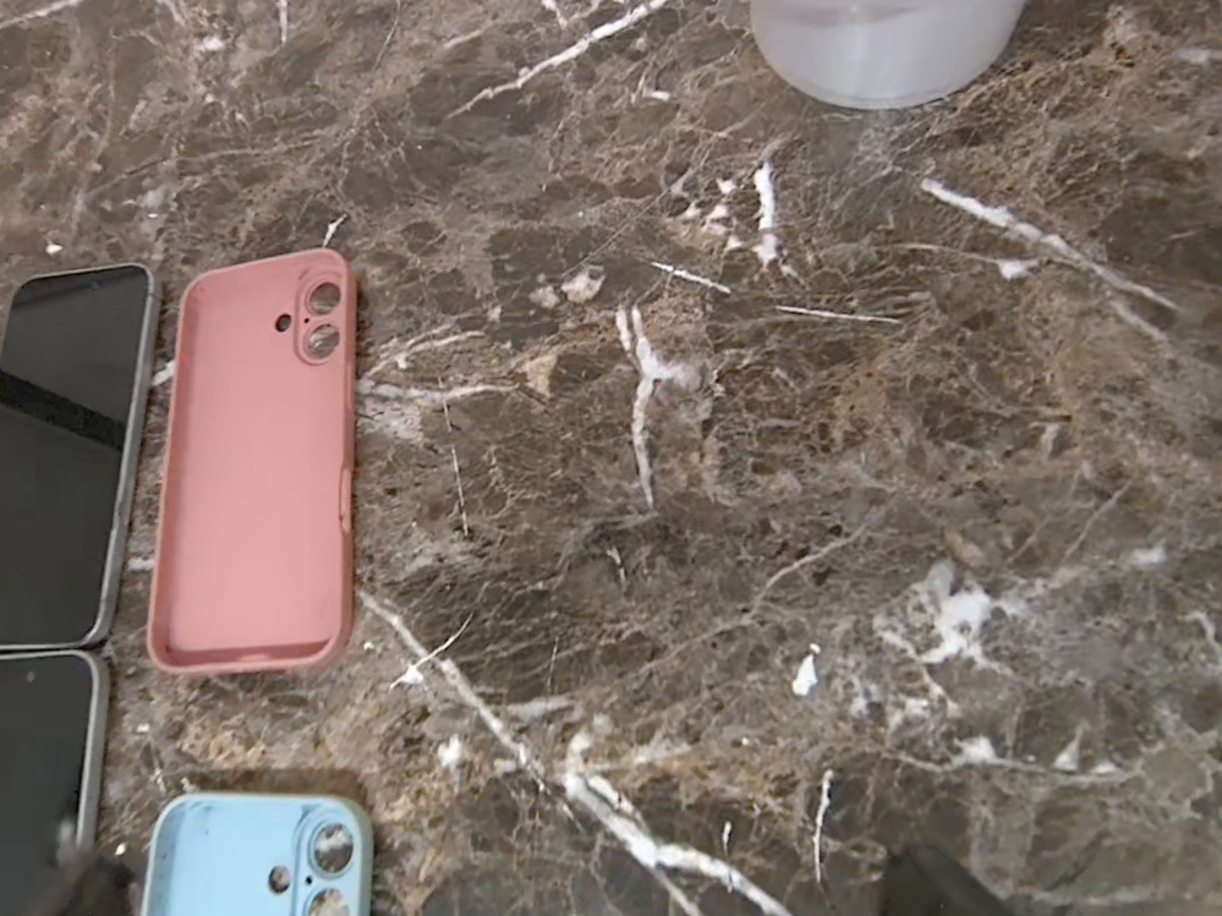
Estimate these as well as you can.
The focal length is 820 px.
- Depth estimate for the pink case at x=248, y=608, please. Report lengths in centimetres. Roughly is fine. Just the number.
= 29
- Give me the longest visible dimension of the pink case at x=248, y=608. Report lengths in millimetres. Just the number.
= 150
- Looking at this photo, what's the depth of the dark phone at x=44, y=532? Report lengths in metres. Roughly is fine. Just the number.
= 0.32
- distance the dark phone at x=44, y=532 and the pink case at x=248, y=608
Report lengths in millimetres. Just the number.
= 92
